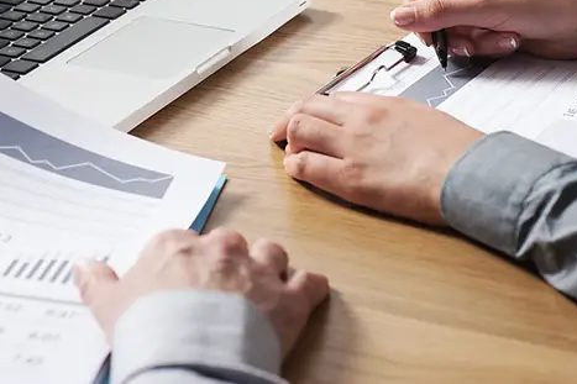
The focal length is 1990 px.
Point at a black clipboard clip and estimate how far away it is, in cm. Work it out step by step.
Location: (384, 64)
Edges: (276, 142), (409, 43)
Size in pixels = √((409 − 276)² + (142 − 43)²) = 166 px
Physical size ≈ 10.9 cm
Depth = focal length × physical size / size in pixels = 1990 × 10.9 / 166 = 130.7 cm
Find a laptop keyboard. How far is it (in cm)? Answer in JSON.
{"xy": [41, 16], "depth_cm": 133.4}
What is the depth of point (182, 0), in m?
1.362
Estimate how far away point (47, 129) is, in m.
1.169
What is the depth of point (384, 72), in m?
1.285
